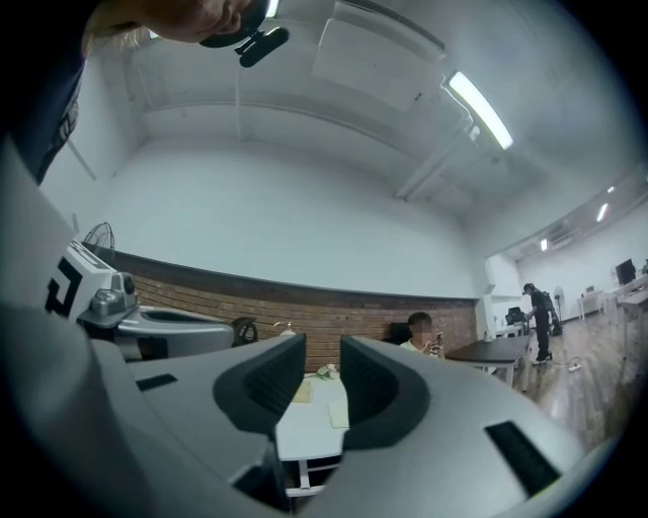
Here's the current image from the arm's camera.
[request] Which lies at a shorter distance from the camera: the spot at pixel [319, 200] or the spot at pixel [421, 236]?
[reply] spot at pixel [319, 200]
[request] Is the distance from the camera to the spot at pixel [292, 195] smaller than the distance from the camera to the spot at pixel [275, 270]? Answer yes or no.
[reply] no
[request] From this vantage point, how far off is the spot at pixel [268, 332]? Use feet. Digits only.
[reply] 3.5
